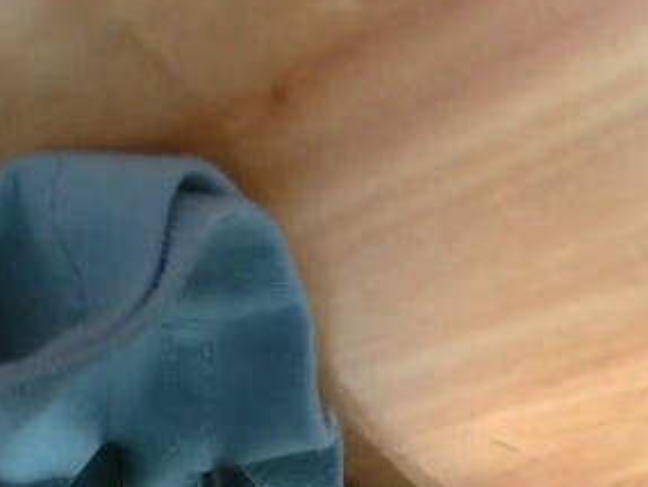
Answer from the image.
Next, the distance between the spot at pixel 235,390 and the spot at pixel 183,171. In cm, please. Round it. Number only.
4
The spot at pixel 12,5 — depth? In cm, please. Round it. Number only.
8
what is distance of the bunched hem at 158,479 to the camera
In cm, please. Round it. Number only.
14
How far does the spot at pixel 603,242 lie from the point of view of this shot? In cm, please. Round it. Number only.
11
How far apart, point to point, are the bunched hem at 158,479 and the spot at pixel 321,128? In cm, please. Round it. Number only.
7
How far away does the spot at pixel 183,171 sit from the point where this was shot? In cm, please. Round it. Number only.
9
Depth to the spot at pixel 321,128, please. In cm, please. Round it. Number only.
10
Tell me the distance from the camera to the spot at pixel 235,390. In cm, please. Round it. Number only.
12
